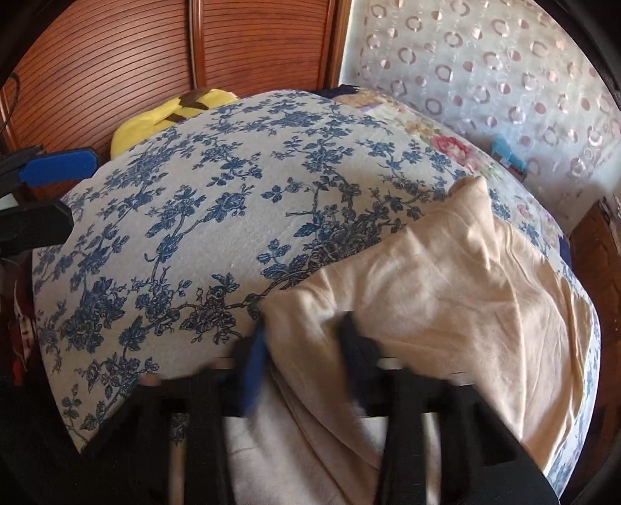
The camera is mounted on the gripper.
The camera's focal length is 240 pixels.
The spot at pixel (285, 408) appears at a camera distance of 3.8in.
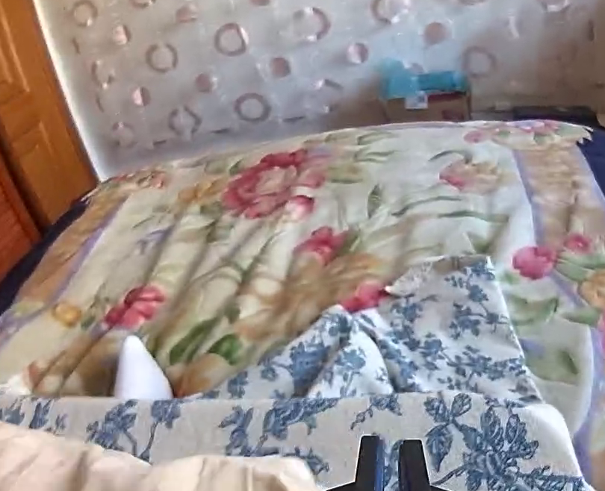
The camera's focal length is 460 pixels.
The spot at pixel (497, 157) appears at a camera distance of 36.6in.
